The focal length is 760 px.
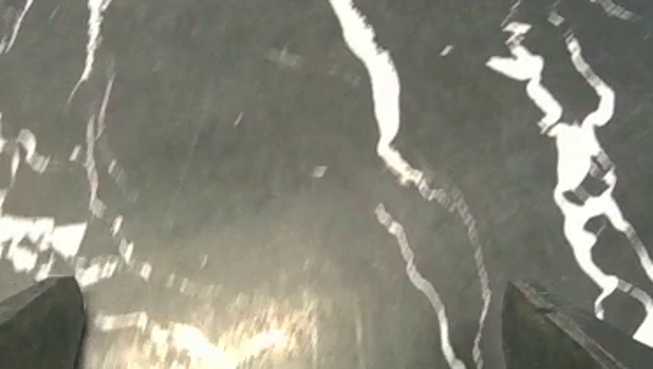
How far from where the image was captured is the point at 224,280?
0.534 feet

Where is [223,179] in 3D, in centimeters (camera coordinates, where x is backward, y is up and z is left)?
(-17.0, 0.1, 2.3)

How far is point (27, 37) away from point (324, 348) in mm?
98

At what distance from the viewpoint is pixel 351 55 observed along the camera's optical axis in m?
0.186

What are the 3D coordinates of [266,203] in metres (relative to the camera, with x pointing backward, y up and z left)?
(-0.170, -0.004, 0.013)

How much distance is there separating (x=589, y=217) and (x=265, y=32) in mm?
90

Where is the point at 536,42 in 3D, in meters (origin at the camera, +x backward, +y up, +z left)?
(-0.196, 0.036, -0.054)

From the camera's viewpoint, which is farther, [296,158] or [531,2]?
[531,2]

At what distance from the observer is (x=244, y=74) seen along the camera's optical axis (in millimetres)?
180

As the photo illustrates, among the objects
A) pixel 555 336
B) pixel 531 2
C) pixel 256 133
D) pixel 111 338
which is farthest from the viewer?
pixel 531 2

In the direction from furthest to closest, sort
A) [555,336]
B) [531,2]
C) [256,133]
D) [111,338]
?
[531,2] → [256,133] → [111,338] → [555,336]

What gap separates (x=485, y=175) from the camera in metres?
0.181

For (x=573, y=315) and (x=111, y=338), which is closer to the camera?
(x=573, y=315)

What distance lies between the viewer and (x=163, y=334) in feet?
0.515

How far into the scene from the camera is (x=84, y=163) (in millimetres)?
167

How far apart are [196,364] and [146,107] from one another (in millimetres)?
59

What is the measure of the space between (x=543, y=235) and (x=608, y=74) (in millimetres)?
49

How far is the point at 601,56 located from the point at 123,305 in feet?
0.438

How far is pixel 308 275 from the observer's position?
0.166 meters

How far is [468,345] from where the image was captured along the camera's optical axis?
0.546ft

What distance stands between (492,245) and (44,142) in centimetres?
10.3

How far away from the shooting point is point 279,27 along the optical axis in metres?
0.185
